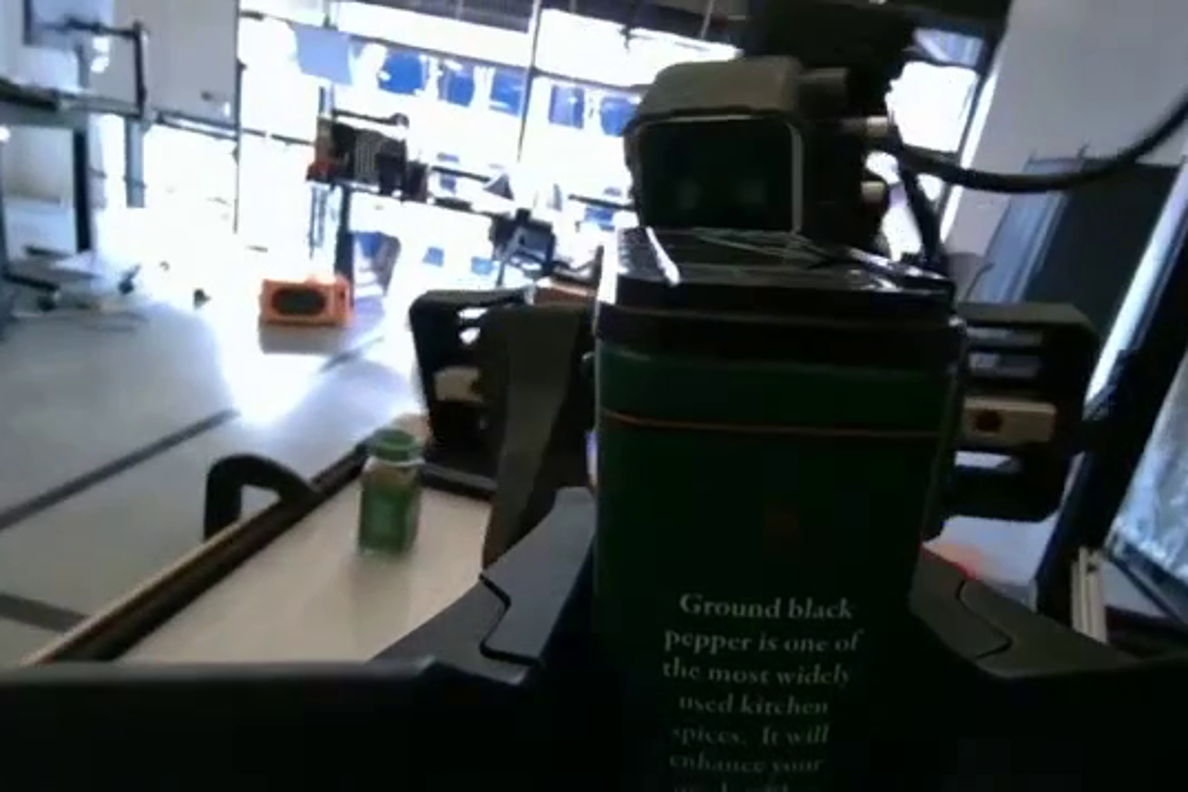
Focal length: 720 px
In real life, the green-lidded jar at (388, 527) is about 4.3 inches long.
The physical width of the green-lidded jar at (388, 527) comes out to 1.9 inches.
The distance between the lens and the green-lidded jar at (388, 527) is 24.4 inches.
